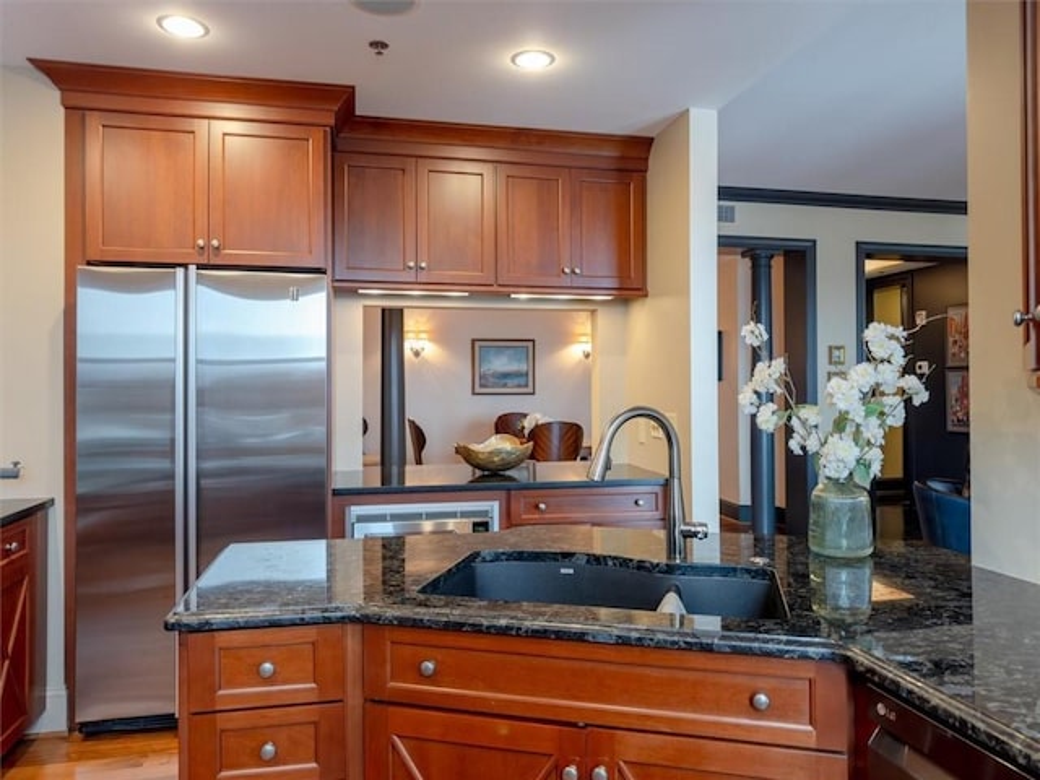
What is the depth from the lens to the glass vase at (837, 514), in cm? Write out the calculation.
Opposite edges: (841, 482), (841, 558)
Physical span across the view ≈ 18.0 cm
Apparent span = 558 - 482 = 76 px
Focal length ≈ 690 px
Distance = focal length * physical span / apparent span = 690 * 18.0 / 76 = 163.4 cm
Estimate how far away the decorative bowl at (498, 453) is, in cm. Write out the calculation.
Opposite edges: (461, 459), (532, 443)
Physical span across the view ≈ 35.2 cm
Apparent span = sqrt((532 - 461)^2 + (459 - 443)^2) = 73 px
Distance = focal length * physical span / apparent span = 690 * 35.2 / 73 = 332.7 cm
